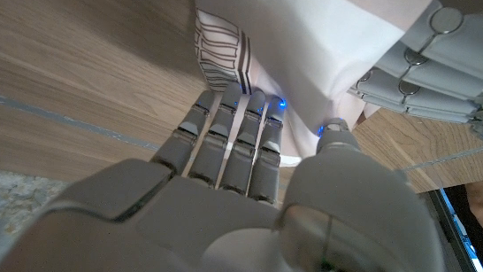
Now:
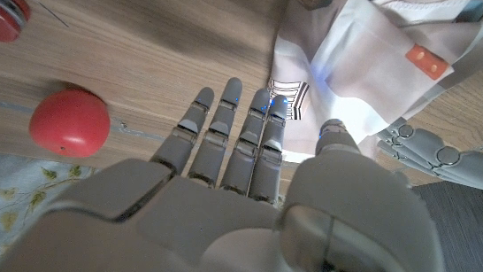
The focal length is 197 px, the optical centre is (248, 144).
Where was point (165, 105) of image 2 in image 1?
[34, 45]
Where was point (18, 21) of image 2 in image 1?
out of view
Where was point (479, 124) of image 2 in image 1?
[440, 133]
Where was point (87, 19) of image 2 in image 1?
out of view
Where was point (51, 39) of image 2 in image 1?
out of view
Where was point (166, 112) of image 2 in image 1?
[40, 60]
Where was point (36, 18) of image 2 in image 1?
out of view
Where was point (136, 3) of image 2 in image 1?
out of view
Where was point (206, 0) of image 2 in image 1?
out of view
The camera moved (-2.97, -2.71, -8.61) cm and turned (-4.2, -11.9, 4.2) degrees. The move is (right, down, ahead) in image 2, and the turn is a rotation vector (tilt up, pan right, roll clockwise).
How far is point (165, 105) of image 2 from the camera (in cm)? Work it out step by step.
Match in image 1: (34, 45)
Lens distortion: small, but non-square pixels can throw off triangulation
Depth: about 27.7 cm
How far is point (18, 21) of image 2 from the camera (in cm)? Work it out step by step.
Match in image 1: out of view, so can't triangulate
Depth: about 15.0 cm
